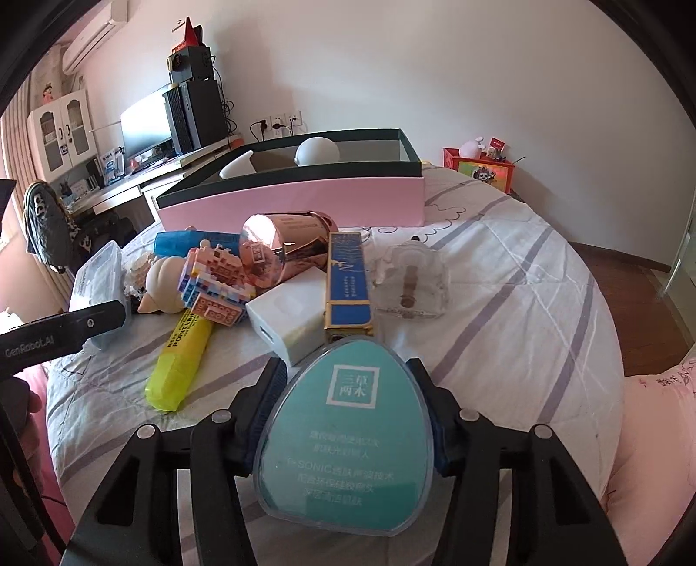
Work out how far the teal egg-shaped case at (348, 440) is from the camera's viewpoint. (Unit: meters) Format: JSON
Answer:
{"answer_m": 0.066}
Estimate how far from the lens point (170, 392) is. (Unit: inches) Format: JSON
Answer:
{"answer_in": 4.2}
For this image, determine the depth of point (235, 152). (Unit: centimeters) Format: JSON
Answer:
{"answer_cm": 37.9}
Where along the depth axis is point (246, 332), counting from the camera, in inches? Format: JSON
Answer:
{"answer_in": 5.8}
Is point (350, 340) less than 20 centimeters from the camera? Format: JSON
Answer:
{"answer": true}
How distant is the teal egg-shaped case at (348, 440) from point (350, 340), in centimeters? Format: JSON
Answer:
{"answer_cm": 3.5}
